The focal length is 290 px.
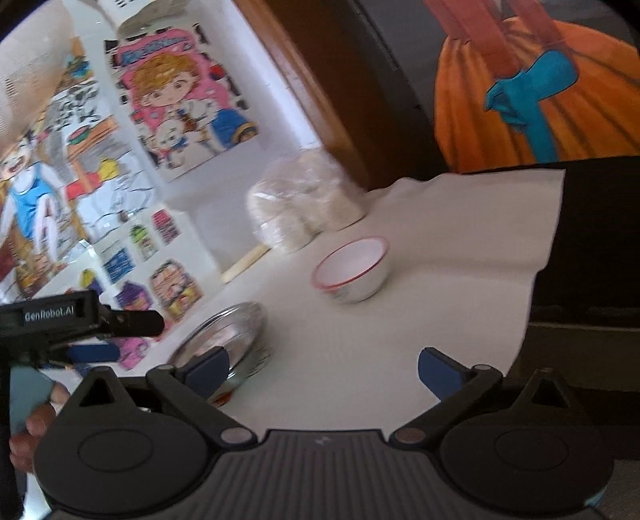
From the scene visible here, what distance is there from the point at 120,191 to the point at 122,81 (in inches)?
9.66

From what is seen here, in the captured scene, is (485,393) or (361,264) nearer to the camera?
(485,393)

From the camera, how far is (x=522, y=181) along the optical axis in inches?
13.16

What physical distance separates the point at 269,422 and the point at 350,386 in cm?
7.5

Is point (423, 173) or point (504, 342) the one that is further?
point (423, 173)

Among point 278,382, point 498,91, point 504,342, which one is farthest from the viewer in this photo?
point 498,91

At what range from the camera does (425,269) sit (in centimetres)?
29.5

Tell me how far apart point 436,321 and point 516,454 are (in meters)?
0.19

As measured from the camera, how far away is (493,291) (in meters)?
0.21

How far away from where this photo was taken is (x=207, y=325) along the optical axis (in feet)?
1.25

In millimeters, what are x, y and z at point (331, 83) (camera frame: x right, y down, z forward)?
(18, -442, 570)

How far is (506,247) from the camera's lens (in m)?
0.25

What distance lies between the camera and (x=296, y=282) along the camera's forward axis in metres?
0.43

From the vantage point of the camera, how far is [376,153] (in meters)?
0.66

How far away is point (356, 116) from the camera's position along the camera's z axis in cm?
61.9

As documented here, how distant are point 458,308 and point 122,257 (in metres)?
0.52

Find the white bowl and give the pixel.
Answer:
(352,267)

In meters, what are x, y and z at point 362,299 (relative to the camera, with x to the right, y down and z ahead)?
(0.040, 0.022, 0.303)
